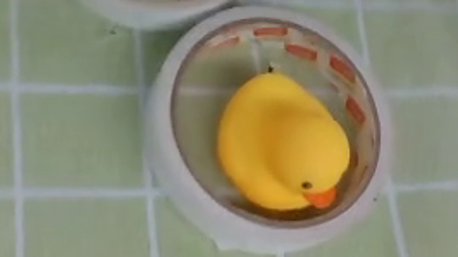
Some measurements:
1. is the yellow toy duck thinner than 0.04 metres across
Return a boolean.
false
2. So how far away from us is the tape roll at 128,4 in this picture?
Maybe 0.385 metres.
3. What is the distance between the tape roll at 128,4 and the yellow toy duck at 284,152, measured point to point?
It comes to 0.081 metres.
